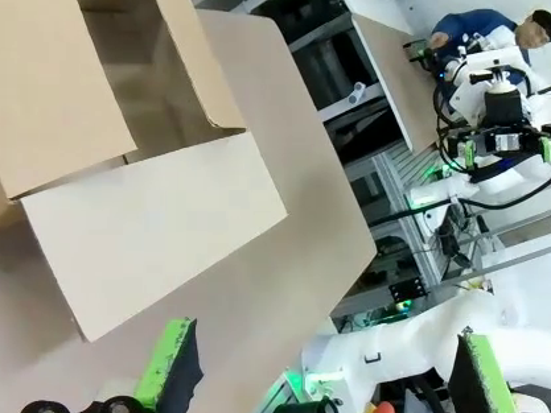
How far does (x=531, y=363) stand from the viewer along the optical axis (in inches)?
23.83

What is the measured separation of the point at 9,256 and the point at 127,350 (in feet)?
0.53

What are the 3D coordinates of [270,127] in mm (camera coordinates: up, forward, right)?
(160, 949, -11)

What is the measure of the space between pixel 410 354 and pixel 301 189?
387mm

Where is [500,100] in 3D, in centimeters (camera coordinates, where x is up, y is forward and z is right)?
(14.5, 58.0, 29.8)

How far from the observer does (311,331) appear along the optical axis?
768 mm

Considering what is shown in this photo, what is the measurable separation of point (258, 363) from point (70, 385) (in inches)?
11.44

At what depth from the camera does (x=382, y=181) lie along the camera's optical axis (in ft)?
6.51

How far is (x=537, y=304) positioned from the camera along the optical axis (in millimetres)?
1812

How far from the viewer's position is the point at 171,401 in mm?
110

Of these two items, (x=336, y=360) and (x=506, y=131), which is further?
(x=336, y=360)

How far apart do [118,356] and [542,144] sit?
1.861 feet

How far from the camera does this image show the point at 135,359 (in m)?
0.48

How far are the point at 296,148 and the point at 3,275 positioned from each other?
0.69 metres

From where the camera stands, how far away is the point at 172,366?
0.12 metres

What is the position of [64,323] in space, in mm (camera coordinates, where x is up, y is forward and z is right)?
(-115, 439, -215)

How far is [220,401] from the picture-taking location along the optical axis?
0.56 meters

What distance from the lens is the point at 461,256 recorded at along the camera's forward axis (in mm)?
2190

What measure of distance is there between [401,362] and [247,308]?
364 mm

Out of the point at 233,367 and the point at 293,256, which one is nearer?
the point at 233,367
